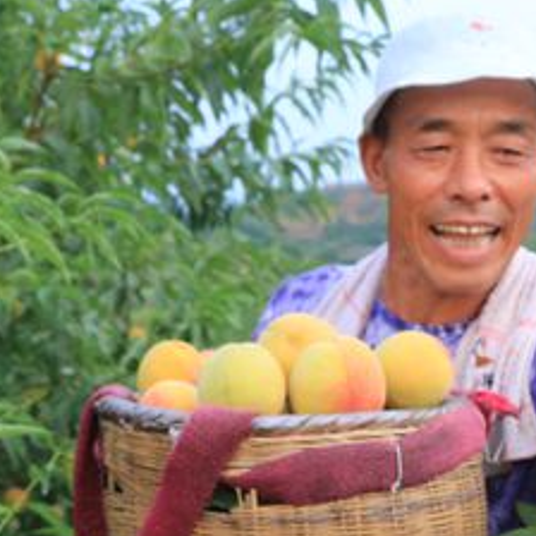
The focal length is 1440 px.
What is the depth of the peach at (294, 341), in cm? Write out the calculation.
Edge pixels: (280, 366), (331, 325)
Real span ~ 6.0 cm
Apparent span = sqrt((331 - 280)**2 + (366 - 325)**2) = 65 px
Depth = focal length * real span / apparent span = 1440 * 6.0 / 65 = 132.9 cm
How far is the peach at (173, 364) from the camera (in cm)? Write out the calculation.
Edge pixels: (138, 364), (202, 364)
Real span ~ 6.5 cm
Apparent span = 202 - 138 = 64 px
Depth = focal length * real span / apparent span = 1440 * 6.5 / 64 = 146.2 cm
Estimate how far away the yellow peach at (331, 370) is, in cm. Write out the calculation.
Edge pixels: (287, 377), (385, 377)
Real span ~ 8.5 cm
Apparent span = 385 - 287 = 98 px
Depth = focal length * real span / apparent span = 1440 * 8.5 / 98 = 124.9 cm
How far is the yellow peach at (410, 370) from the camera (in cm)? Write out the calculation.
Edge pixels: (382, 369), (455, 369)
Real span ~ 6.7 cm
Apparent span = 455 - 382 = 73 px
Depth = focal length * real span / apparent span = 1440 * 6.7 / 73 = 132.2 cm
